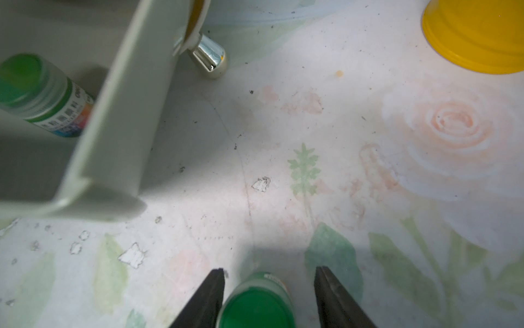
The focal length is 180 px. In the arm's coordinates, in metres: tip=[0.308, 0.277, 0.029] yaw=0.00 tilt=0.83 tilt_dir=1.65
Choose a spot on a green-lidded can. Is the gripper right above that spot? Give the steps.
Green-lidded can: pixel (257, 306)
Where the gripper would land: (265, 275)
Gap right in the picture ≈ -0.002 m
Gap up in the picture ≈ -0.009 m
Picture right, in the arm's axes = (cos(yaw), sin(yaw)) = (cos(0.00), sin(0.00)) = (1.000, 0.000)
Picture up, in the arm's axes = (-sin(yaw), cos(yaw)) = (0.000, 1.000)
Move = gap right · picture right + gap up · picture up = -0.002 · (1.000, 0.000) + (-0.009) · (0.000, 1.000) = (-0.002, -0.009) m
New position = tip + move = (0.308, 0.277) + (-0.002, -0.009) = (0.306, 0.268) m
Length of the move = √((-0.002)² + (-0.009)²) = 0.009 m
Lined up (within 0.02 m)? 0.009 < 0.02, so yes
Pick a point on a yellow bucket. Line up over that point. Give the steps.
Yellow bucket: pixel (473, 31)
Where the gripper would land: (265, 275)
Gap right in the picture ≈ 0.147 m
Gap up in the picture ≈ 0.145 m
Picture right, in the arm's axes = (cos(yaw), sin(yaw)) = (cos(0.00), sin(0.00)) = (1.000, 0.000)
Picture up, in the arm's axes = (-sin(yaw), cos(yaw)) = (0.000, 1.000)
Move = gap right · picture right + gap up · picture up = 0.147 · (1.000, 0.000) + 0.145 · (0.000, 1.000) = (0.147, 0.145) m
New position = tip + move = (0.308, 0.277) + (0.147, 0.145) = (0.455, 0.422) m
Length of the move = √(0.147² + 0.145²) = 0.206 m
Lined up already (within 0.02 m)? 0.206 ≥ 0.02, so no
